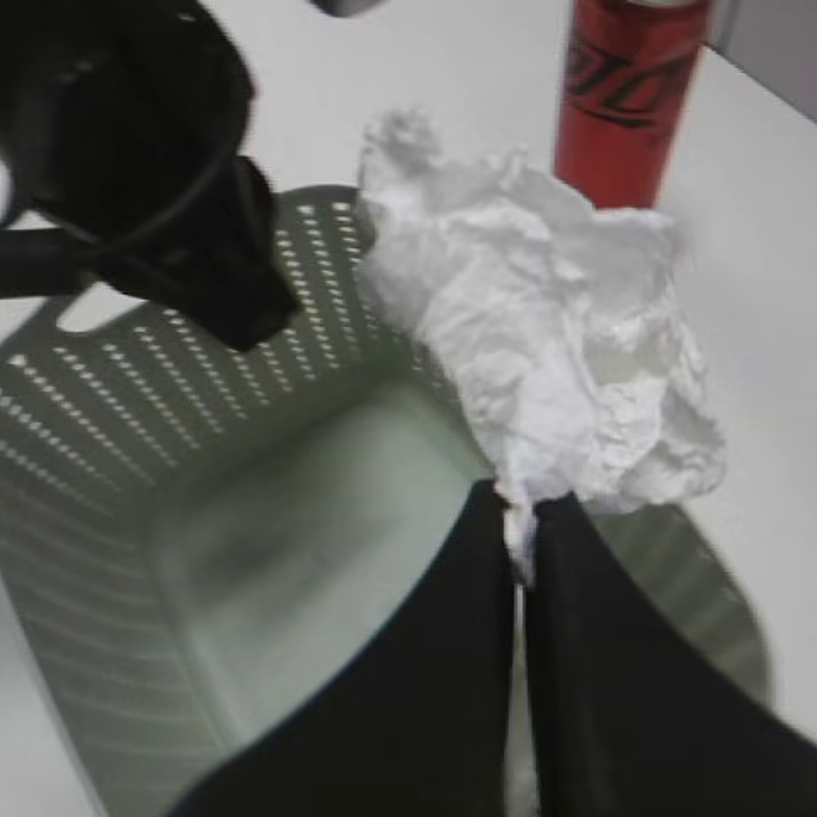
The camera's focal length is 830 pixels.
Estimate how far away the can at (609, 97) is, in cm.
30.9
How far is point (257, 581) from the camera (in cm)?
31.9
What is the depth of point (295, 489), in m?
0.34
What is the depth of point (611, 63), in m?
0.29
